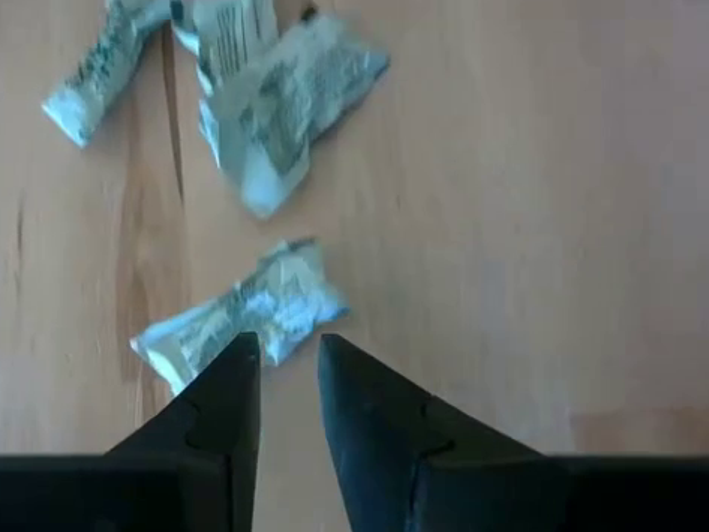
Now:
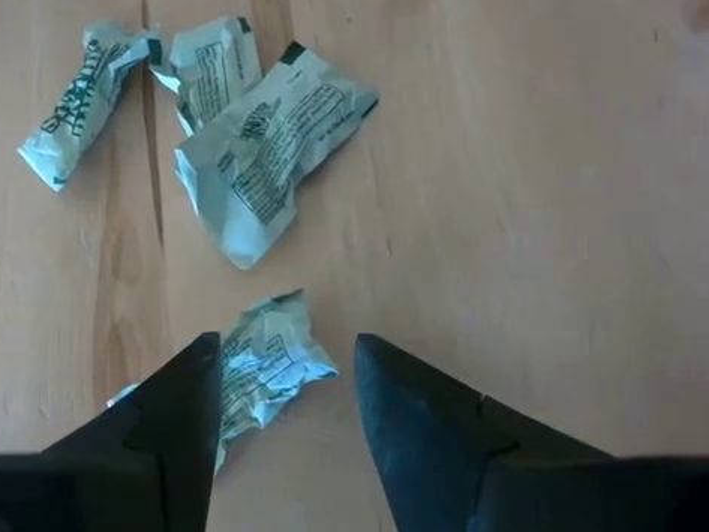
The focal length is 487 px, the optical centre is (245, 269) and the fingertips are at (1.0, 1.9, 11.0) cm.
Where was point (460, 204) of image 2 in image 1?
[464, 160]
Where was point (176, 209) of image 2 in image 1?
[195, 162]
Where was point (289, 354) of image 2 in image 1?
[303, 296]
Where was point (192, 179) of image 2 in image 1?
[215, 134]
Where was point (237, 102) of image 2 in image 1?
[255, 61]
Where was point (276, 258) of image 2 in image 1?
[292, 208]
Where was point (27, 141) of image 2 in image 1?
[52, 98]
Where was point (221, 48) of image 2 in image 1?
[240, 8]
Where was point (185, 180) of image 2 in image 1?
[208, 135]
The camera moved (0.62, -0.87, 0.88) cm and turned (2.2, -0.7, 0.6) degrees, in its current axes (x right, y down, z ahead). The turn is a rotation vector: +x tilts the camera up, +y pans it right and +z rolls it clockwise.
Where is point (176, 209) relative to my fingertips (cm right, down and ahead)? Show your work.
Match in image 1: (195, 162)
Lens distortion: small
With the camera's turn undone = (195, 162) rotated by (-2.2, 0.7, -0.6) degrees = (200, 182)
Parallax in y = 182 - 209 = -27 px
Pixels from centre = 182 - 269 = -87 px
Depth = (focal length * move down - pixels from centre * move ahead) / parallax = (487 * (-0.87) - (-87) * 0.88) / (-27) = (-423.69 - (-76.56)) / (-27) = -347.13 / (-27) = 12.9 cm
Right of the camera = (x - centre x) * depth / focal length = (176 - 245) * 12.9 / 487 = -1.8 cm
Down from the camera = (y - centre y) * depth / focal length = (209 - 269) * 12.9 / 487 = -1.6 cm
From the fingertips = (right, down, depth) - fingertips = (-1.8, -1.6, 12.9) - (1.0, 1.9, 11.0) = (-2.8, -3.5, 1.9) cm
If I closed now, would that point be between the fingertips? no
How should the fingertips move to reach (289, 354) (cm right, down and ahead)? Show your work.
Match in image 1: (303, 296)
Lens distortion: small
With the camera's turn undone = (303, 296) rotated by (-2.2, 0.7, -0.6) degrees = (310, 314)
Parallax in y = 314 - 354 = -40 px
Pixels from centre = 314 - 269 = 45 px
Depth = (focal length * move down - pixels from centre * move ahead) / parallax = (487 * (-0.87) - 45 * 0.88) / (-40) = (-423.69 - 39.6) / (-40) = -463.29 / (-40) = 11.6 cm
Right of the camera = (x - centre x) * depth / focal length = (289 - 245) * 11.6 / 487 = 1.0 cm
Down from the camera = (y - centre y) * depth / focal length = (354 - 269) * 11.6 / 487 = 2.0 cm
From the fingertips = (right, down, depth) - fingertips = (1.0, 2.0, 11.6) - (1.0, 1.9, 11.0) = (0.0, 0.1, 0.6) cm
If I closed now, would that point be between the fingertips? maybe
